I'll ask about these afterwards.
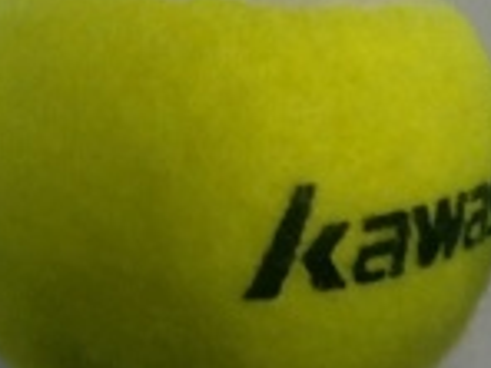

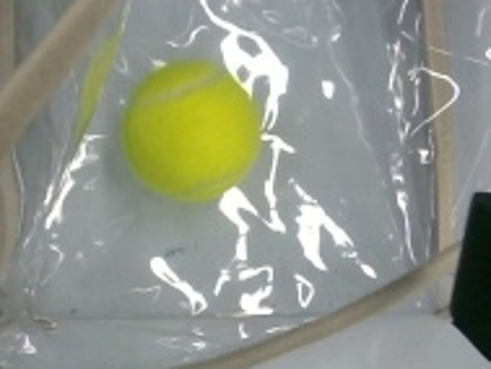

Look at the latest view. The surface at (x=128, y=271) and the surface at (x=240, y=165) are 8.5cm apart.
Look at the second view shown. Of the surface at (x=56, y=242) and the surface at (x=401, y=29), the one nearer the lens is the surface at (x=56, y=242).
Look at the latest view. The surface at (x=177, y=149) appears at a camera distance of 28.4cm.
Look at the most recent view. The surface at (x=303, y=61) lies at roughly 34.0cm from the camera.
